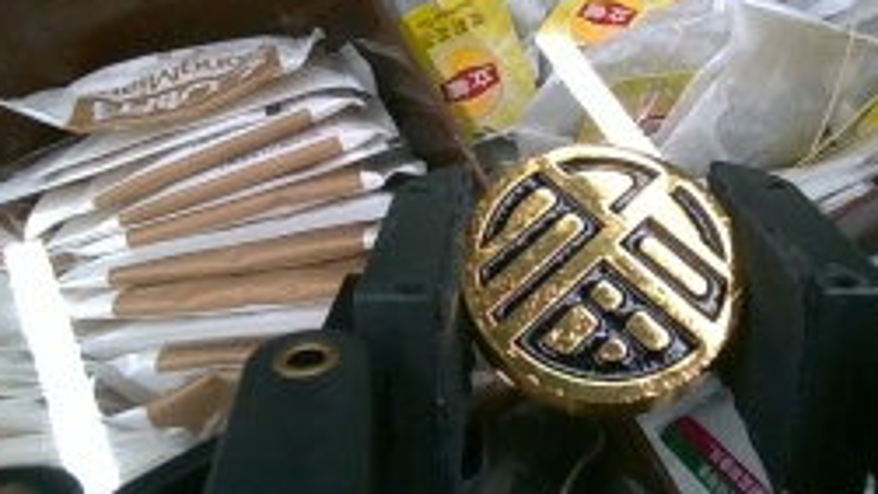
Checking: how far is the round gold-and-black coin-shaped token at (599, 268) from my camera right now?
7.8 cm.
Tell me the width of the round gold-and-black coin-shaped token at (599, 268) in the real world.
2.8 cm.
